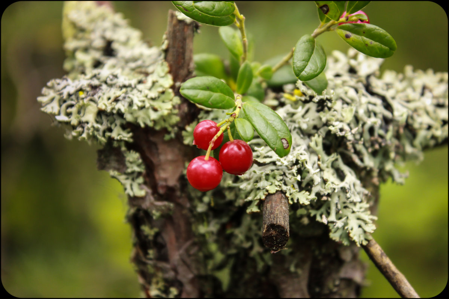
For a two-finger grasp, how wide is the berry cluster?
1.3 cm
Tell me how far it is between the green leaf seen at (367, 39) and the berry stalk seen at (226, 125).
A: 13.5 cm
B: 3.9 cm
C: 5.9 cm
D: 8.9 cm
B
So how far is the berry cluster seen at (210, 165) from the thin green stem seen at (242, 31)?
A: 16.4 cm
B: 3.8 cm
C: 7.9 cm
B
